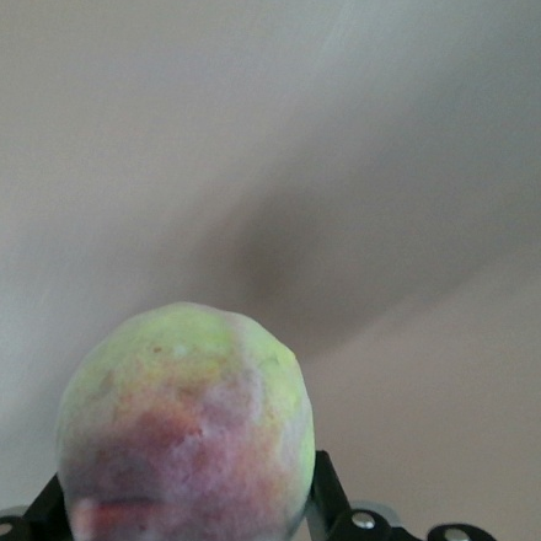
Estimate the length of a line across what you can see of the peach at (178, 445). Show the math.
True span ≈ 6.3 cm
Edges: (58, 445), (312, 445)
Span in the image = 312 - 58 = 254 px
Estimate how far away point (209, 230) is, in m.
0.210
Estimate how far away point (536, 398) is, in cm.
22.9
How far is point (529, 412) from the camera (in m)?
0.231
